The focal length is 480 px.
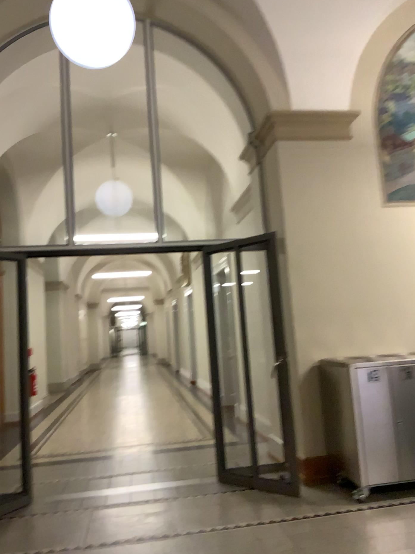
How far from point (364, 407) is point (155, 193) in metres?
2.37

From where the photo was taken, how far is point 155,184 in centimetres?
405

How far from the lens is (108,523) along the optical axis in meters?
3.45

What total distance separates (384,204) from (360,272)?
0.72 m

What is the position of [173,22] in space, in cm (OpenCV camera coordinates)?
(-33, -247, 461)

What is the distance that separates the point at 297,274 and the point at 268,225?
531 millimetres

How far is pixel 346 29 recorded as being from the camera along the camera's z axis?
450cm

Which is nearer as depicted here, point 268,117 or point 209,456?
point 268,117

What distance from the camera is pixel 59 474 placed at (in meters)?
4.78

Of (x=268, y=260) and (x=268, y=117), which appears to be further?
(x=268, y=117)

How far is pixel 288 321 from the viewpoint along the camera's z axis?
423cm

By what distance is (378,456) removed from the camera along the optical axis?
3556 millimetres

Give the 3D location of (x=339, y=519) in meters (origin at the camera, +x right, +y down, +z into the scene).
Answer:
(0.90, 1.64, 3.26)

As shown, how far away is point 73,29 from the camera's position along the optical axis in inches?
105

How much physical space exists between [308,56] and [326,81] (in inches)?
11.2

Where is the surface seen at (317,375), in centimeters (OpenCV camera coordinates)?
(96, 86, 419)

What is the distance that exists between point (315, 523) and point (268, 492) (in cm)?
70

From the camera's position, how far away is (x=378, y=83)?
4697mm

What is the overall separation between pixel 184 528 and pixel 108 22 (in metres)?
3.25

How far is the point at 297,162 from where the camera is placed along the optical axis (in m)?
4.45

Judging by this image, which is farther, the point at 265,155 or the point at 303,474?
the point at 265,155

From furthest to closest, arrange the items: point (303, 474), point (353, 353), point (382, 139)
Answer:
point (382, 139)
point (353, 353)
point (303, 474)

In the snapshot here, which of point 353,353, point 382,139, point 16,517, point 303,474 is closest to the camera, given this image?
point 16,517
